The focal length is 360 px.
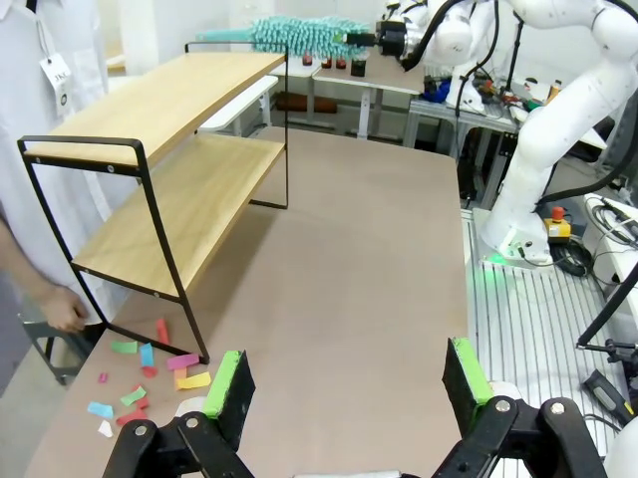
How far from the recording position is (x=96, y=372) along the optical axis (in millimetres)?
473

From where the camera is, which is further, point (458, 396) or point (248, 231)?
point (248, 231)

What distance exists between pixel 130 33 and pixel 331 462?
213.8 centimetres

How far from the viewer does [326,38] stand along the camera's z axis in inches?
29.11

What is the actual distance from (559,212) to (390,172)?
1.766ft

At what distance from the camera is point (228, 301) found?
602 millimetres

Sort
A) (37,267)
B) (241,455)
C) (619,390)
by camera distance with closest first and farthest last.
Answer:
(241,455) < (37,267) < (619,390)

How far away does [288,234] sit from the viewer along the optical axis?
2.415 feet

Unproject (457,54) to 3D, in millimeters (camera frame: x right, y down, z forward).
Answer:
(313, -452, 735)

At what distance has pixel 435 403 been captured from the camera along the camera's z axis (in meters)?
0.48

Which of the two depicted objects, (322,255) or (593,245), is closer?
(322,255)

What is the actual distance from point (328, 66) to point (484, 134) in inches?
41.19

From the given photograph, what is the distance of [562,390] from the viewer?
623 millimetres

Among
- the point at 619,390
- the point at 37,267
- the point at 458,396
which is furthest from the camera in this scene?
the point at 619,390

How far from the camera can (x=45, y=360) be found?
45.04 inches

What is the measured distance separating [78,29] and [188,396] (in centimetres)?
66.3

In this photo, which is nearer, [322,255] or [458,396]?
[458,396]

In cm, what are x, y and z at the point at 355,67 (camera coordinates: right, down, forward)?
(16.9, -97.9, 182.5)

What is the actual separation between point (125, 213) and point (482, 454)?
57.0cm

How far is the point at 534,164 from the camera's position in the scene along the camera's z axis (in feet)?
2.37

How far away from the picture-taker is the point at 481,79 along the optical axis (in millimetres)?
2122

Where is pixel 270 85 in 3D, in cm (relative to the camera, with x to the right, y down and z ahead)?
(-23.1, -68.7, 144.1)

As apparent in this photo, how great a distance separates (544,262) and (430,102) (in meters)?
1.26
